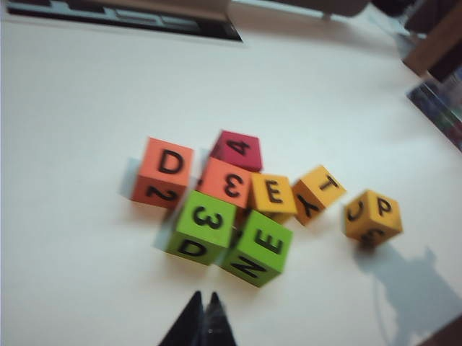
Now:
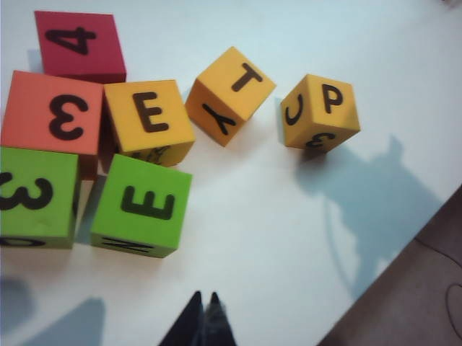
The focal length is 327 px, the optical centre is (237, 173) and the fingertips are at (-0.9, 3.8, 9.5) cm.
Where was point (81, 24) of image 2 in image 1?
[243, 140]
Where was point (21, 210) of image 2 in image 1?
[207, 227]
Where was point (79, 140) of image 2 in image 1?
[237, 198]
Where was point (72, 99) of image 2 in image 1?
[235, 176]
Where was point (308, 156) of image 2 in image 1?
[362, 246]
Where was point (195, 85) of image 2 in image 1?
[298, 183]
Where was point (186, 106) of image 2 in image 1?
[292, 193]
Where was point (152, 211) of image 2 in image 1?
[270, 247]
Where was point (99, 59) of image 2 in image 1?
[250, 159]
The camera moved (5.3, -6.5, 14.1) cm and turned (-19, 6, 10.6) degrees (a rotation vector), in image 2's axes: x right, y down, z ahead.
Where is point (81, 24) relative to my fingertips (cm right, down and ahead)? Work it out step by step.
In image 1: (243, 140)
Lens distortion: small
Without the rotation = (243, 140) rotated by (19, -6, -10.6) degrees = (190, 25)
Parallax in x = 190 − 81 = 109 px
Pixels from centre = 190 − 237 = -47 px
Depth = (focal length × move right − pixels from centre × move ahead) ÷ parallax = (327 × 5.3 − (-47) × 14.1) ÷ 109 = (1733.1 − (-662.7)) ÷ 109 = 2395.8 ÷ 109 = 22.0 cm
Right of the camera = (x − centre x) × depth ÷ focal length = (81 − 237) × 22.0 ÷ 327 = -10.5 cm
Down from the camera = (y − centre y) × depth ÷ focal length = (24 − 173) × 22.0 ÷ 327 = -10.0 cm
Offset = (right, down, depth) − fingertips = (-10.5, -10.0, 22.0) − (-0.9, 3.8, 9.5) = (-9.6, -13.8, 12.5) cm
Between the fingers? no
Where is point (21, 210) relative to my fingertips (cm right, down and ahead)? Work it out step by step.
In image 1: (207, 227)
Lens distortion: small
Without the rotation = (207, 227) rotated by (19, -6, -10.6) degrees = (172, 126)
Parallax in x = 172 − 21 = 151 px
Pixels from centre = 172 − 237 = -65 px
Depth = (focal length × move right − pixels from centre × move ahead) ÷ parallax = (327 × 5.3 − (-65) × 14.1) ÷ 151 = (1733.1 − (-916.5)) ÷ 151 = 2649.6 ÷ 151 = 17.5 cm
Right of the camera = (x − centre x) × depth ÷ focal length = (21 − 237) × 17.5 ÷ 327 = -11.6 cm
Down from the camera = (y − centre y) × depth ÷ focal length = (210 − 173) × 17.5 ÷ 327 = 2.0 cm
Offset = (right, down, depth) − fingertips = (-11.6, 2.0, 17.5) − (-0.9, 3.8, 9.5) = (-10.7, -1.8, 8.0) cm
Between the fingers? no
